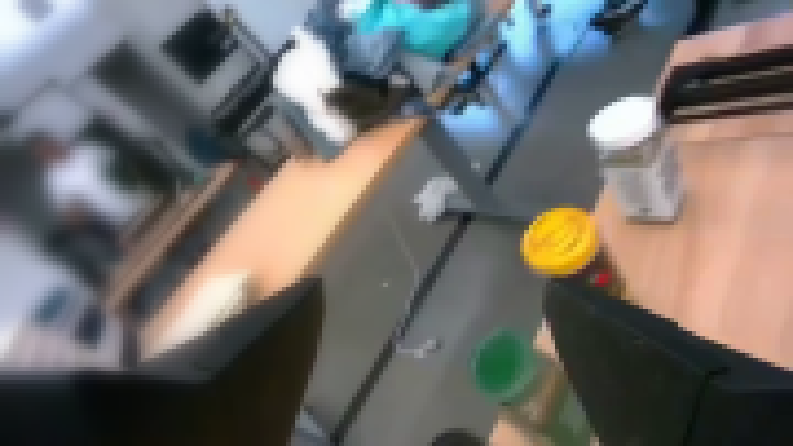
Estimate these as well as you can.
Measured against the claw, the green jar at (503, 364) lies right.
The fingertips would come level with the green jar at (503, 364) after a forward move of 10.2 centimeters.
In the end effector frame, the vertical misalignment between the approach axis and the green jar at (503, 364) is 10.5 centimeters down.
